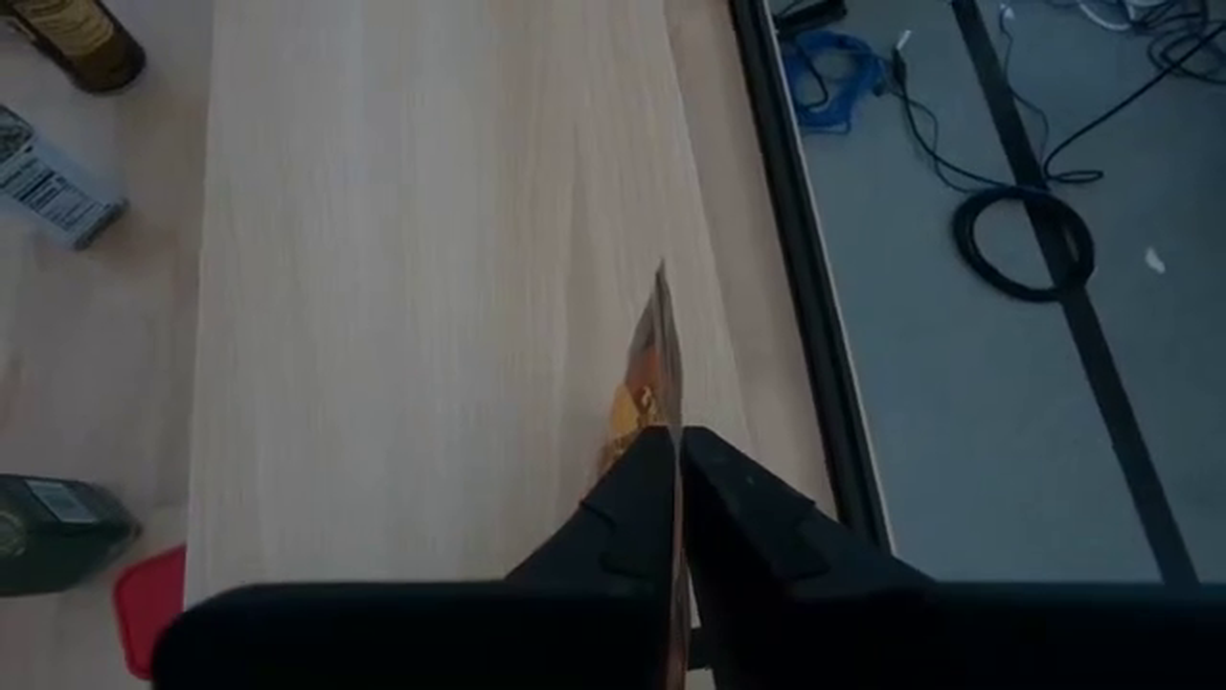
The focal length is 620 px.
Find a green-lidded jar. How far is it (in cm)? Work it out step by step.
Pixel: (69, 528)
Edges: (69, 482), (69, 587)
Size in the image = 587 - 482 = 105 px
True size ≈ 5.3 cm
Depth = focal length · true size / size in the image = 620 · 5.3 / 105 = 31.3 cm
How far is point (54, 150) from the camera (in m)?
0.327
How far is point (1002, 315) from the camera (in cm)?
129.4
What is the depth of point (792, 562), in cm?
6.1
